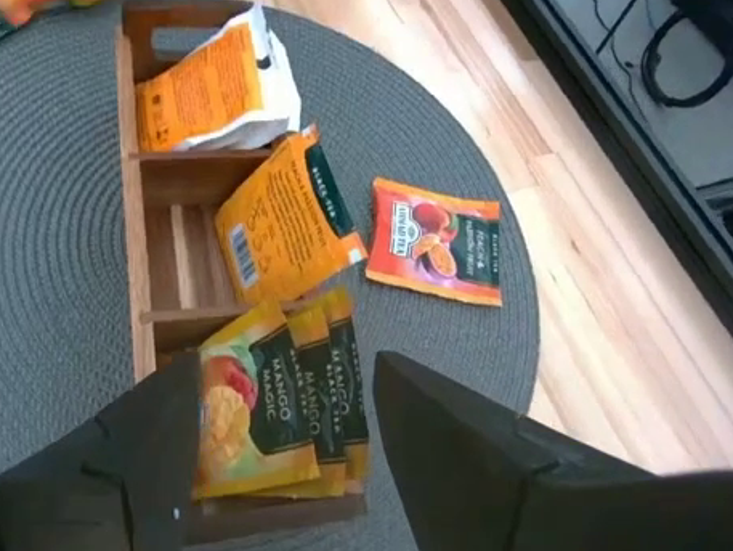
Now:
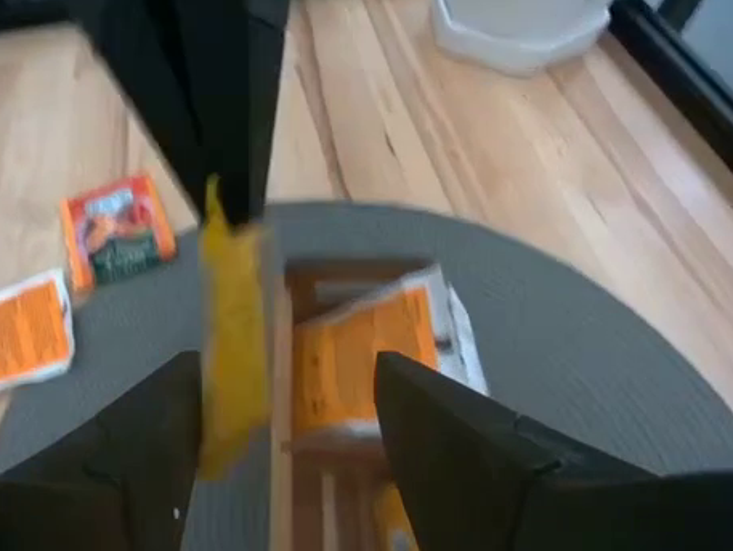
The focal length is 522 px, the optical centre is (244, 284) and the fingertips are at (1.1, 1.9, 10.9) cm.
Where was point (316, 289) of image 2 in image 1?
[155, 41]
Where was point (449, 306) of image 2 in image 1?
[269, 37]
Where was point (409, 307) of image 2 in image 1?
[235, 38]
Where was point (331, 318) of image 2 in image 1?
[169, 65]
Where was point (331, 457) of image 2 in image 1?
[176, 182]
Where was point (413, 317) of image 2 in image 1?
[238, 45]
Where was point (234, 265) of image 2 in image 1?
out of view
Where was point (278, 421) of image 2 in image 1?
[125, 140]
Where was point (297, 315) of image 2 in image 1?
[138, 71]
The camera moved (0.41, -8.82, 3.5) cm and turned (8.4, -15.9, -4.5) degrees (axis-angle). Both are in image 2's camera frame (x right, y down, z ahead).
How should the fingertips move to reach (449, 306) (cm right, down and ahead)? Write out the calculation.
Match in image 1: (269, 37)
Lens distortion: small
With the camera's turn undone = (269, 37) rotated by (-8.4, 15.9, 4.5) degrees = (431, 123)
Shift in y = 123 - 306 = -183 px
Pixels from centre = 123 - 284 = -161 px
Depth = (focal length * move down - pixels from centre * move ahead) / shift = (522 * (-8.82) - (-161) * 3.5) / (-183) = (-4604.04 - (-563.5)) / (-183) = -4040.54 / (-183) = 22.1 cm
Right of the camera = (x - centre x) * depth / focal length = (449 - 244) * 22.1 / 522 = 8.7 cm
Down from the camera = (y - centre y) * depth / focal length = (306 - 284) * 22.1 / 522 = 0.9 cm
From the fingertips = (right, down, depth) - fingertips = (8.7, 0.9, 22.1) - (1.1, 1.9, 10.9) = (7.6, -1.0, 11.2) cm
Between the fingers? no
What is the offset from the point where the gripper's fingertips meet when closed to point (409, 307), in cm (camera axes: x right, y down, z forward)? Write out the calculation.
Match in image 1: (235, 38)
Lens distortion: small
With the camera's turn undone = (235, 38) rotated by (-8.4, 15.9, 4.5) degrees = (396, 125)
Shift in y = 125 - 307 = -182 px
Pixels from centre = 125 - 284 = -159 px
Depth = (focal length * move down - pixels from centre * move ahead) / shift = (522 * (-8.82) - (-159) * 3.5) / (-182) = (-4604.04 - (-556.5)) / (-182) = -4047.54 / (-182) = 22.2 cm
Right of the camera = (x - centre x) * depth / focal length = (409 - 244) * 22.2 / 522 = 7.0 cm
Down from the camera = (y - centre y) * depth / focal length = (307 - 284) * 22.2 / 522 = 1.0 cm
From the fingertips = (right, down, depth) - fingertips = (7.0, 1.0, 22.2) - (1.1, 1.9, 10.9) = (5.9, -0.9, 11.3) cm
Between the fingers? no
